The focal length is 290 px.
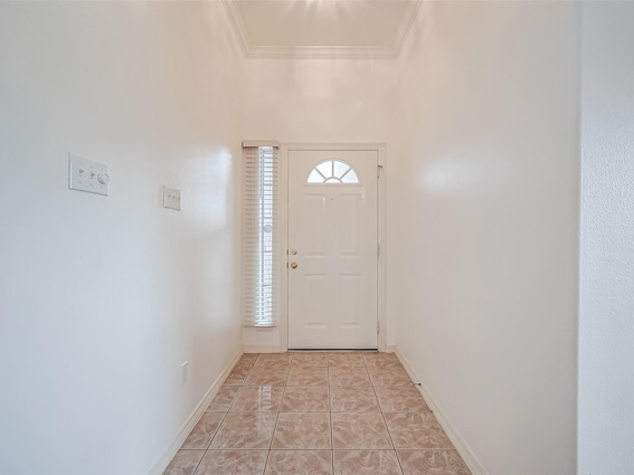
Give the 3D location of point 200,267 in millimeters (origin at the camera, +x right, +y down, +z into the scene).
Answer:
(-743, 194, 1858)

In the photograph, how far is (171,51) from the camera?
1.49 meters

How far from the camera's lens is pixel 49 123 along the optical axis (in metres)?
0.82

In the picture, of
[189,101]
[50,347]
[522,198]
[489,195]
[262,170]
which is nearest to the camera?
[50,347]

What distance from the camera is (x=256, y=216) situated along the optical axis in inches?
111

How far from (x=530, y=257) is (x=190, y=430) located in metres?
1.93

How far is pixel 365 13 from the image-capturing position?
93.1 inches

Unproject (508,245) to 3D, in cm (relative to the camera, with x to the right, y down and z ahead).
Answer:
(74, 3, 110)

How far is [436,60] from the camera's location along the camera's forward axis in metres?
1.88

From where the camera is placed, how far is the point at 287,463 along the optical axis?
1441mm

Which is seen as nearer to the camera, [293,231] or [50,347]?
[50,347]

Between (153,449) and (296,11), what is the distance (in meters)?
3.06

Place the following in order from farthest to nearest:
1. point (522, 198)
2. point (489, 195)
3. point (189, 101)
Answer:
1. point (189, 101)
2. point (489, 195)
3. point (522, 198)

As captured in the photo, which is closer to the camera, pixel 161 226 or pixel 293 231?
pixel 161 226

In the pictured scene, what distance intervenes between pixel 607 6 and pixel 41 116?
1618mm

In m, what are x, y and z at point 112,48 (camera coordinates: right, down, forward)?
(-0.74, -0.69, 1.06)

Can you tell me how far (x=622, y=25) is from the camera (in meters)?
0.81

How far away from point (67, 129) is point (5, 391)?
72 centimetres

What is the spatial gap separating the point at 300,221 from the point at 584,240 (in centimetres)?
224

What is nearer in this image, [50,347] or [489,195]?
[50,347]

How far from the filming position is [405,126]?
255 centimetres

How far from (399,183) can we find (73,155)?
241 cm

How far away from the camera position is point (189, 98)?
1702 mm
